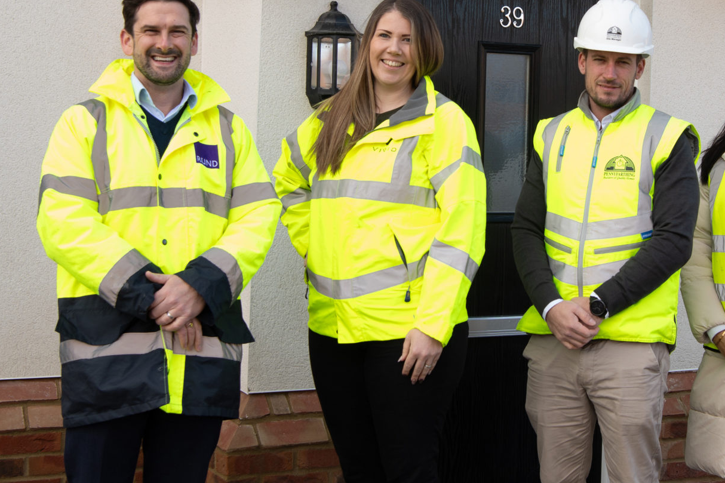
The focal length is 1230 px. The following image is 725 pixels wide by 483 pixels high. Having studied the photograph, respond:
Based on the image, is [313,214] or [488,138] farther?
[488,138]

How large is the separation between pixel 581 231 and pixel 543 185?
22 cm

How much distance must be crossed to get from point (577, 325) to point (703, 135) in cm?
151

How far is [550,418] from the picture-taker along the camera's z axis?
153 inches

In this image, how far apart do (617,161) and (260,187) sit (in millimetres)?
1105

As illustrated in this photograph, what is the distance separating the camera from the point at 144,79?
3311 mm

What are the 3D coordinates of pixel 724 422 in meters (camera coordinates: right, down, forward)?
(1.18, 0.60, 3.96)

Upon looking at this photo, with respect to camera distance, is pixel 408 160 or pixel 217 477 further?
pixel 217 477

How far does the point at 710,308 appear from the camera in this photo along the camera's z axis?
13.2 ft

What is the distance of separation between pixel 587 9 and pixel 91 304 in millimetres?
2322

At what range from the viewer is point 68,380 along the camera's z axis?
3231 mm

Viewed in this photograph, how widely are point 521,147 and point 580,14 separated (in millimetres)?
577

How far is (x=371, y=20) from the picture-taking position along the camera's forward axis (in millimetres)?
3555

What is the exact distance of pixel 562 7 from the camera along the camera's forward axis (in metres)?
4.64

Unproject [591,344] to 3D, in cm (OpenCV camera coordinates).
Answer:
(71, 32, 379)

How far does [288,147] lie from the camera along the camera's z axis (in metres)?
3.79

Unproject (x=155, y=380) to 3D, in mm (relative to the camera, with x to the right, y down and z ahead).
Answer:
(-512, 345, 3198)

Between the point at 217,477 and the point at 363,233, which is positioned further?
the point at 217,477

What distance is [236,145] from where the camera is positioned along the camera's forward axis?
11.3ft

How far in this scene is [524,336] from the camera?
4.69 meters

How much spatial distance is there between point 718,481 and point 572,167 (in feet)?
6.18
